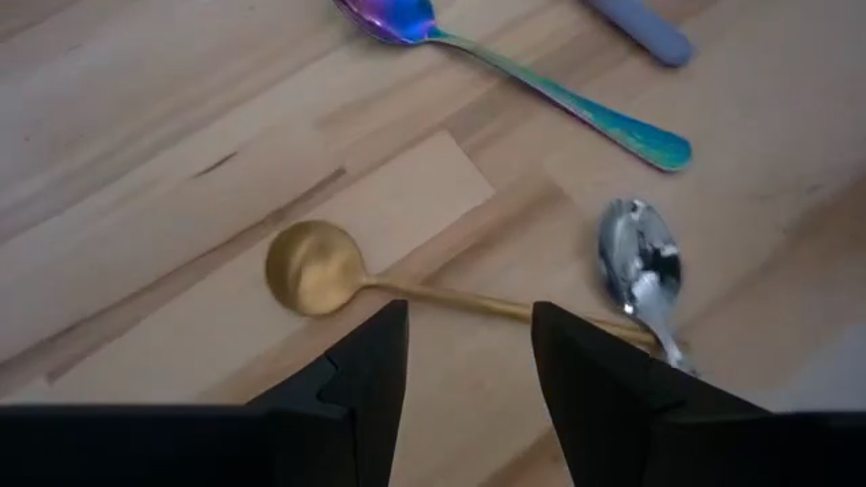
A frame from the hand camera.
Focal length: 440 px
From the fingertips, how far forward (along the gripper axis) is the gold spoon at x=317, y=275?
I'd say 7.8 cm.
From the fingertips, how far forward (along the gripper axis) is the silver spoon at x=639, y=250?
I'd say 7.2 cm.
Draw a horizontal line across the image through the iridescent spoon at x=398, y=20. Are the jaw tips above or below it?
In the image, the jaw tips are below the iridescent spoon at x=398, y=20.
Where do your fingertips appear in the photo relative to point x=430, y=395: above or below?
The fingertips appear above point x=430, y=395 in the photo.
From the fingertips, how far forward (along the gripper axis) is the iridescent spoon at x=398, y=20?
I'd say 14.3 cm.
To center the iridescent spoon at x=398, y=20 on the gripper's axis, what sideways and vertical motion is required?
In gripper coordinates, pointing the fingers straight at the iridescent spoon at x=398, y=20 calls for a shift of 2.9 cm left and 8.7 cm up.
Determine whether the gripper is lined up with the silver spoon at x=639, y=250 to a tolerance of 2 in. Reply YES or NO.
NO
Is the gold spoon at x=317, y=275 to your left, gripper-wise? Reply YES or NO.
YES
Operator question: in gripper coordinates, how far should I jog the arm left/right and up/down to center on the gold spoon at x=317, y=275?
The sideways and vertical offset from the gripper's axis to the gold spoon at x=317, y=275 is 6.2 cm left and 2.1 cm down.
